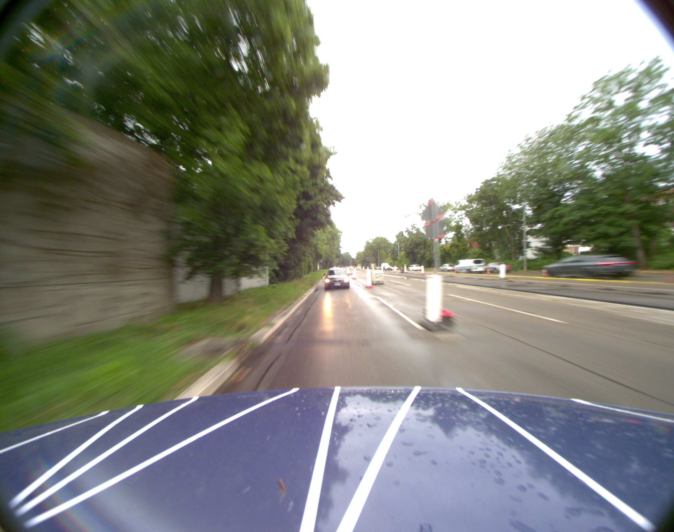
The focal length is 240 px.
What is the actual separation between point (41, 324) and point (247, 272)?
3.94 meters

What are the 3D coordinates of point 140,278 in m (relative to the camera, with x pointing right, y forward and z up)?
(-4.36, 5.22, -0.21)

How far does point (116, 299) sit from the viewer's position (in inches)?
186

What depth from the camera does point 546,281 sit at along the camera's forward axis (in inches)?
693

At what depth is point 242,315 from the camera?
6940 millimetres

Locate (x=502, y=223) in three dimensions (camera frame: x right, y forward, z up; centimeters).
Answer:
(2412, 3476, 669)

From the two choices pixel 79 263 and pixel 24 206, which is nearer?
pixel 24 206

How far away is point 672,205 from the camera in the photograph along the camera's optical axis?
18.7m

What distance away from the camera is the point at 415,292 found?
14.0 m

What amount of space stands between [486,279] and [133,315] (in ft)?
83.0

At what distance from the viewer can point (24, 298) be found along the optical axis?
3689 mm

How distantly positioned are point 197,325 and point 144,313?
1.09 metres

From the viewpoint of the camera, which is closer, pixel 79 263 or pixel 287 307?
pixel 79 263

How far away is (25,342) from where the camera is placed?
12.1ft

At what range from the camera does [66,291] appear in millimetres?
4062

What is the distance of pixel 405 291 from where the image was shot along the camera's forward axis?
1473 centimetres

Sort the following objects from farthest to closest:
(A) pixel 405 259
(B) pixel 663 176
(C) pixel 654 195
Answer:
(A) pixel 405 259, (C) pixel 654 195, (B) pixel 663 176

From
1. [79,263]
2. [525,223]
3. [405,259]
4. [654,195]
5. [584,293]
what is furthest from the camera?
[405,259]

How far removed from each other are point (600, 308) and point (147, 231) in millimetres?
13841

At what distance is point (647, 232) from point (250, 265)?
1320 inches

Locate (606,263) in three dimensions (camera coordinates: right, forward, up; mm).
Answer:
(17748, 15676, 314)

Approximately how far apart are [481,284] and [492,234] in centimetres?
2740

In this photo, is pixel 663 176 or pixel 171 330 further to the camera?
pixel 663 176
